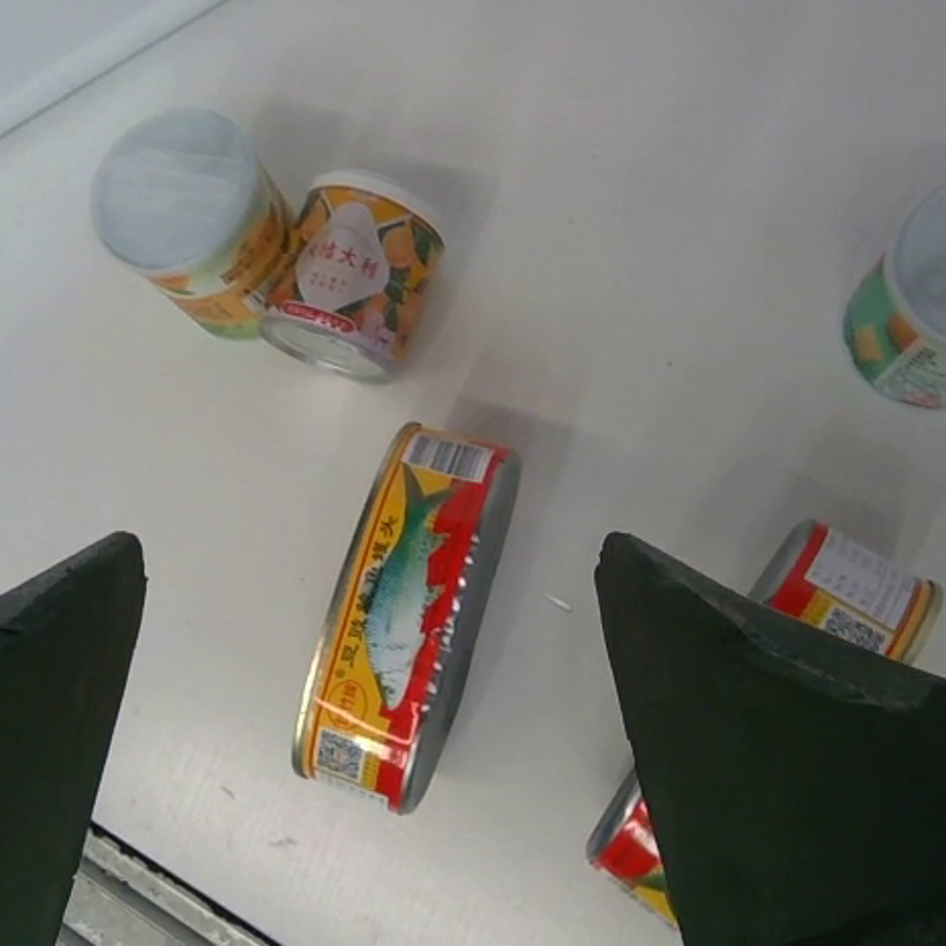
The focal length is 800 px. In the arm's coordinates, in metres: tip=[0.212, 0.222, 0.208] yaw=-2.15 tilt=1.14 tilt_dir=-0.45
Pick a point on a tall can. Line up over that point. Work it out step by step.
Tall can: at (934, 316)
Spot straight below the gripper: (486, 596)
Error right in the image ~ 0.155 m
Error up in the image ~ 0.087 m
Image right, in the arm's axes = (cos(yaw), sin(yaw)) = (cos(-2.15), sin(-2.15)) = (-0.547, -0.837)
Image up, in the arm's axes = (-sin(yaw), cos(yaw)) = (0.837, -0.547)
Move = error right * image right + error up * image up = 0.155 * (-0.547, -0.837) + 0.087 * (0.837, -0.547) = (-0.012, -0.177) m
Target = tip + move = (0.212, 0.222) + (-0.012, -0.177) = (0.200, 0.045) m
Length of the move = sqrt((-0.012)**2 + (-0.177)**2) = 0.177 m
Lined up to begin with (within 0.02 m)? 0.177 >= 0.02, so no
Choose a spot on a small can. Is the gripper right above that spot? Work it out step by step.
Small can: at (190, 208)
Spot straight below the gripper: (486, 596)
Error right in the image ~ -0.110 m
Error up in the image ~ 0.157 m
Image right, in the arm's axes = (cos(yaw), sin(yaw)) = (cos(-2.15), sin(-2.15)) = (-0.547, -0.837)
Image up, in the arm's axes = (-sin(yaw), cos(yaw)) = (0.837, -0.547)
Move = error right * image right + error up * image up = -0.110 * (-0.547, -0.837) + 0.157 * (0.837, -0.547) = (0.192, 0.006) m
Target = tip + move = (0.212, 0.222) + (0.192, 0.006) = (0.404, 0.228) m
Length of the move = sqrt(0.192**2 + 0.006**2) = 0.192 m
Lined up (within 0.02 m)? 0.192 >= 0.02, so no
